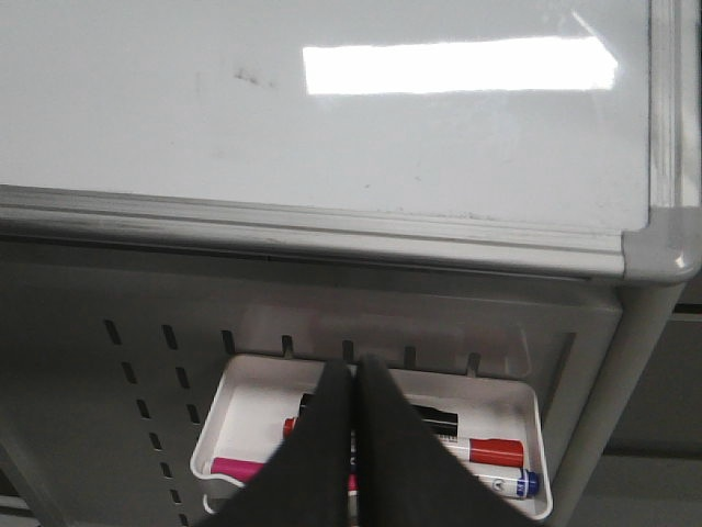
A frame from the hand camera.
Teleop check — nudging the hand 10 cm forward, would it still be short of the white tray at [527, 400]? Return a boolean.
true
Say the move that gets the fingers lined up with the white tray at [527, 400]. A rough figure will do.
right by 11 cm, then down by 14 cm
